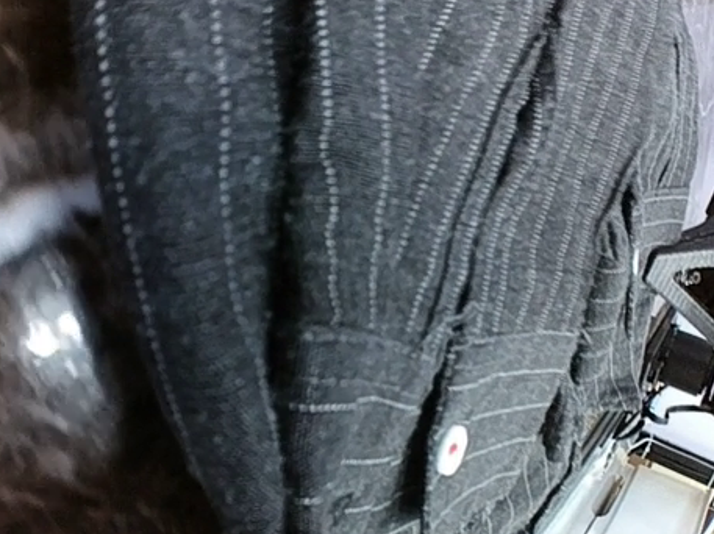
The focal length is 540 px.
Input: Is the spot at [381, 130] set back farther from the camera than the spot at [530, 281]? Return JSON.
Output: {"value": false}
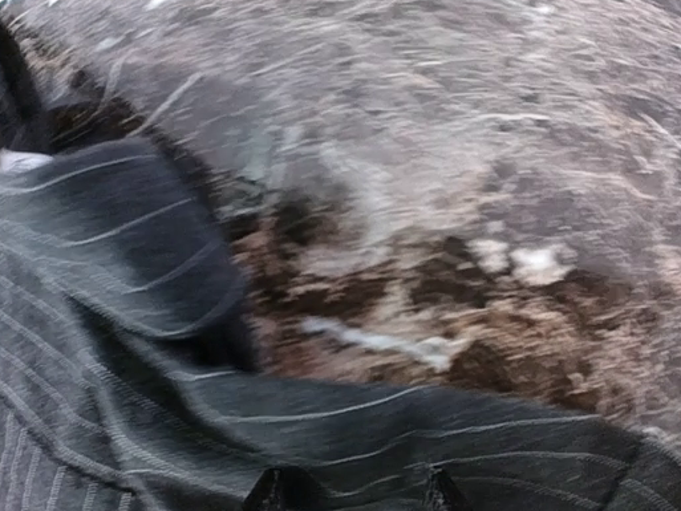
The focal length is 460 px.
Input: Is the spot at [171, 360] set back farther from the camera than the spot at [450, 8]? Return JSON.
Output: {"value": false}
